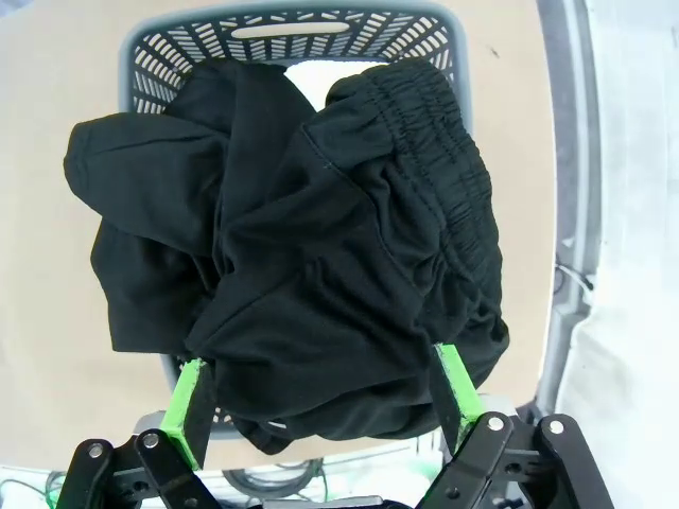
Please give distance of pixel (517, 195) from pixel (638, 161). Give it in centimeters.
121 centimeters
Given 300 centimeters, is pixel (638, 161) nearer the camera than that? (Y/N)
Y
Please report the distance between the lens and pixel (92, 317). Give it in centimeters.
35 centimeters
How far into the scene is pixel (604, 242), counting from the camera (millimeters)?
1353 millimeters
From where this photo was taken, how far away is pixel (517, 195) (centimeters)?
39 centimeters
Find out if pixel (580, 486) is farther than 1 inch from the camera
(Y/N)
Y
